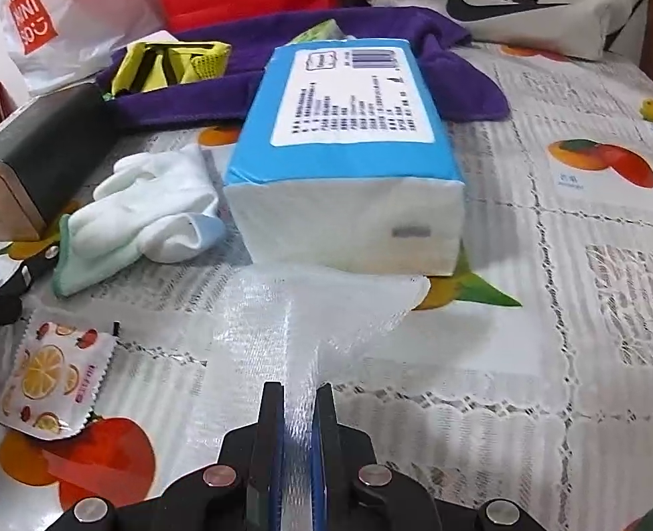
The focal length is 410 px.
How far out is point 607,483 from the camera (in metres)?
0.106

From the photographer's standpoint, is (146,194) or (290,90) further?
(146,194)

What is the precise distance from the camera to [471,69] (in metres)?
0.267

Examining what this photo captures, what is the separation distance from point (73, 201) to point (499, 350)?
28.7 centimetres

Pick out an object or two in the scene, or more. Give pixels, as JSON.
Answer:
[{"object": "clear plastic sheet", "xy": [321, 302]}]

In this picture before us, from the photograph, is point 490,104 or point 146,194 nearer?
point 146,194

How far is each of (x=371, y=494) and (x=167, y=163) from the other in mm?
233

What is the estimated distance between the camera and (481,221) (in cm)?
20.0

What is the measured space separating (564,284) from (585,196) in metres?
0.077

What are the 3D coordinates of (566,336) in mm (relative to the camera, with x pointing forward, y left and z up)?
(150, -100, -28)

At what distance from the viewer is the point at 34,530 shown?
107 mm

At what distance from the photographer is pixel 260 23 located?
1.362 feet

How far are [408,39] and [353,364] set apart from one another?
0.973 ft

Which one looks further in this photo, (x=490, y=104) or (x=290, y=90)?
(x=490, y=104)

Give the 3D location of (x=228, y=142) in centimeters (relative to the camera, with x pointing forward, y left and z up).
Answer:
(27.7, 6.8, 8.7)

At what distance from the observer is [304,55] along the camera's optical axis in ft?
0.732

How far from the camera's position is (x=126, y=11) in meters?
0.436

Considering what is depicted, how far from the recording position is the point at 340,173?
0.469ft
